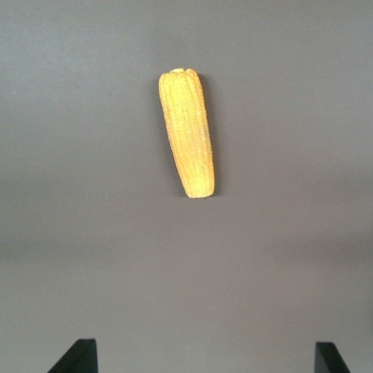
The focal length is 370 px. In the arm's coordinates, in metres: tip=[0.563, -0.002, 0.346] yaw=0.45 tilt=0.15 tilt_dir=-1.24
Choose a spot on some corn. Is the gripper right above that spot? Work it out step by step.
Corn: at (188, 132)
Spot straight below the gripper: (227, 192)
Offset right in the image ≈ -0.044 m
Offset up in the image ≈ 0.082 m
Image right, in the arm's axes = (cos(yaw), sin(yaw)) = (cos(0.45), sin(0.45)) = (0.900, 0.435)
Image up, in the arm's axes = (-sin(yaw), cos(yaw)) = (-0.435, 0.900)
Move = offset right * image right + offset up * image up = -0.044 * (0.900, 0.435) + 0.082 * (-0.435, 0.900) = (-0.075, 0.055) m
Goal = tip + move = (0.563, -0.002) + (-0.075, 0.055) = (0.488, 0.053) m
Length of the move = sqrt((-0.075)^2 + 0.055^2) = 0.093 m
Lined up (within 0.02 m)? 0.093 >= 0.02, so no
